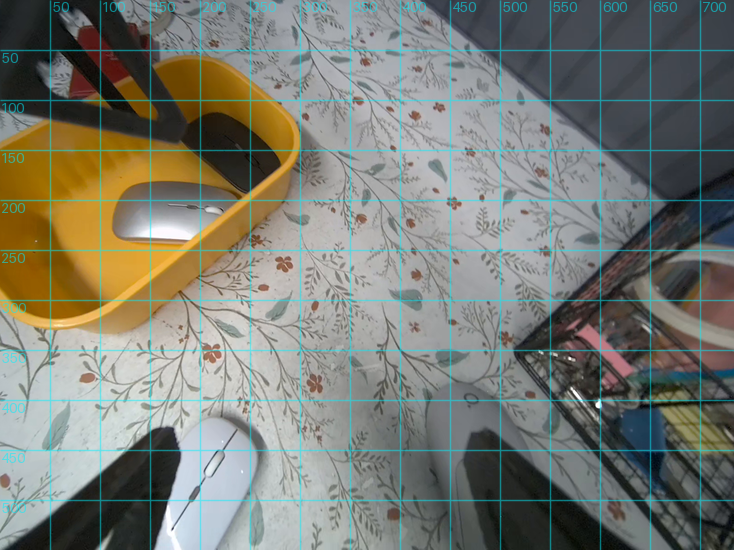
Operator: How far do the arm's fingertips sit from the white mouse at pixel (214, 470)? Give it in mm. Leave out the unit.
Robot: 150
